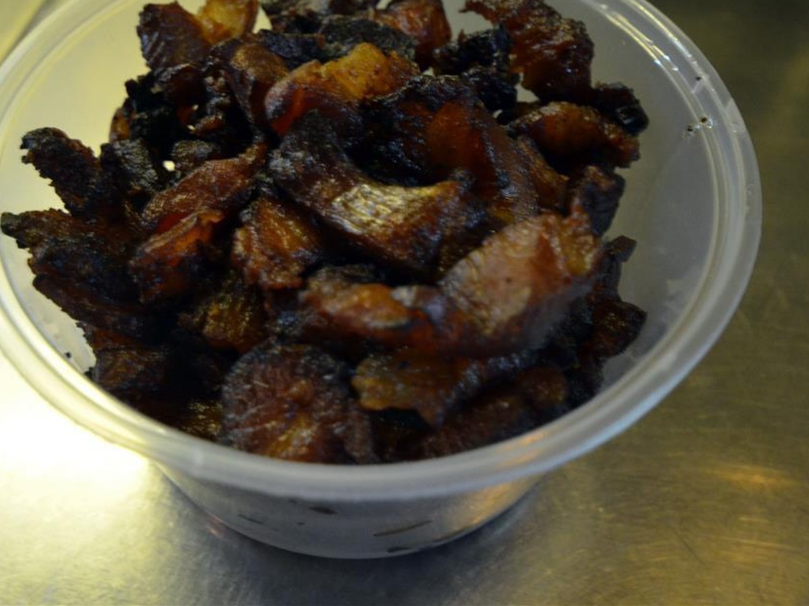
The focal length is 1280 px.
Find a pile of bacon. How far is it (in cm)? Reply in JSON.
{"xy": [345, 220], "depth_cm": 17.8}
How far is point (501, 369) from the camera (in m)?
0.170
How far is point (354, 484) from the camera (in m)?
0.159
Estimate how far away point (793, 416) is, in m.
0.221
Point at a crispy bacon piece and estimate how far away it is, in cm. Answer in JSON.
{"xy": [366, 200], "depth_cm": 18.0}
